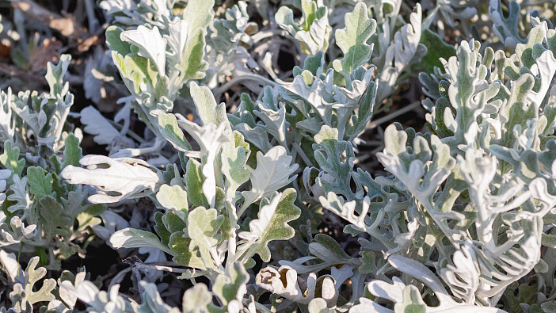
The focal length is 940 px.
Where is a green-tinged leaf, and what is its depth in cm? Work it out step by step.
Pixel: (355, 40)
Edge pixels: (345, 78), (363, 4)
Size in pixels = √((363 - 345)² + (78 - 4)²) = 76 px
Actual size ≈ 5.5 cm
Distance from the camera = focal length · actual size / size in pixels = 940 · 5.5 / 76 = 68.0 cm
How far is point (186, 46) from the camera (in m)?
0.697
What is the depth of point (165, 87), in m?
0.703
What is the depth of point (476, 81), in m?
0.615
